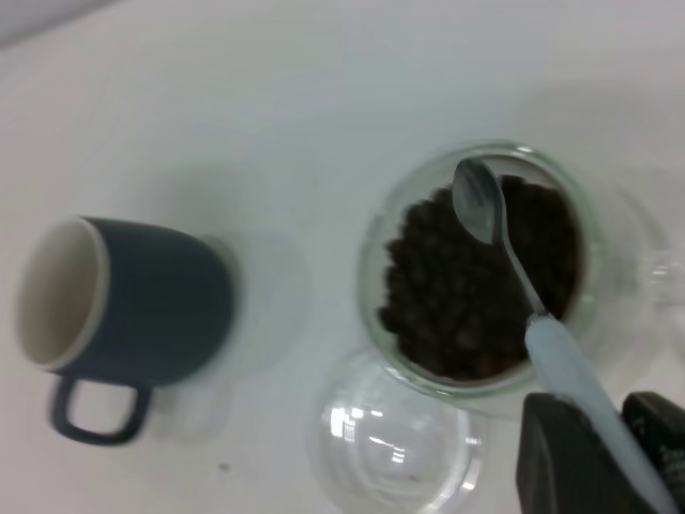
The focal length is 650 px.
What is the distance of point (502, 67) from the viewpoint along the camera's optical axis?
1.017 ft

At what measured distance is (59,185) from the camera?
516 millimetres

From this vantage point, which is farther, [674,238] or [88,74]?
[88,74]

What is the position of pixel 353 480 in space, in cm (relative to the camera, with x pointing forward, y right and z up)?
(31.0, 0.8, -10.3)

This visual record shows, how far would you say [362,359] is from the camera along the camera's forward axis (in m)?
0.321

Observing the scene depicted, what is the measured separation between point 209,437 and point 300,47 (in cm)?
23.4

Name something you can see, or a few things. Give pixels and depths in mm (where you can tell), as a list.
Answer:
- coffee cup (374, 253): 243 mm
- cup lid (396, 446): 301 mm
- grey cup (140, 317): 325 mm
- coffee beans (450, 289): 230 mm
- blue spoon (498, 230)

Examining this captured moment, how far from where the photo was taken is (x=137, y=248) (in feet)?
1.089

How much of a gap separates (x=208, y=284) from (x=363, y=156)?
0.363 ft

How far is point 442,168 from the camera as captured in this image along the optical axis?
0.238 meters

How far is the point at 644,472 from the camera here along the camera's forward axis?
116 mm

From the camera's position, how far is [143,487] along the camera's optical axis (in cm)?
39.1

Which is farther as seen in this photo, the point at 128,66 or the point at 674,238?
the point at 128,66

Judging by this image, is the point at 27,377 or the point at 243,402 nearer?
the point at 243,402

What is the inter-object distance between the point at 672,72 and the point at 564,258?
0.114 meters

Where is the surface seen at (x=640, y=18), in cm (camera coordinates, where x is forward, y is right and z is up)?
(27.6, 12.7, 10.3)

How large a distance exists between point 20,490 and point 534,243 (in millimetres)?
412

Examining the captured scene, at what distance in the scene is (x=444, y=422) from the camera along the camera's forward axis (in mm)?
290
